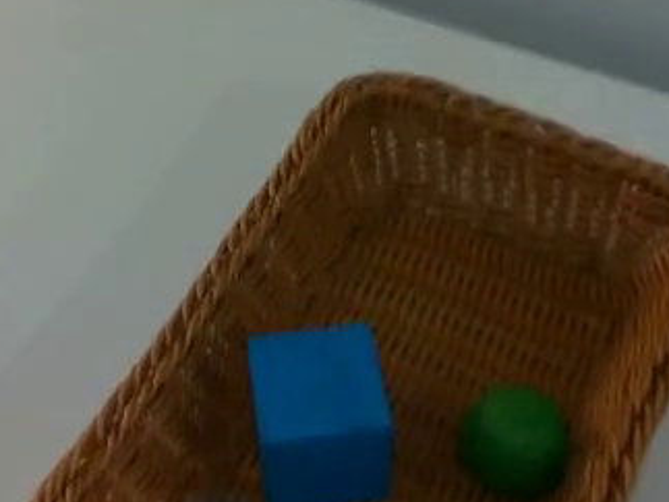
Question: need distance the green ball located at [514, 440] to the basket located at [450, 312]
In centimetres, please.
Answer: 9.5

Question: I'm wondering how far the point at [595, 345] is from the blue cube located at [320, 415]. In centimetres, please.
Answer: 15.4

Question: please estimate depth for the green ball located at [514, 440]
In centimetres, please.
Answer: 48.9

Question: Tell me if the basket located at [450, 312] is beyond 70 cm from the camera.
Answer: No.

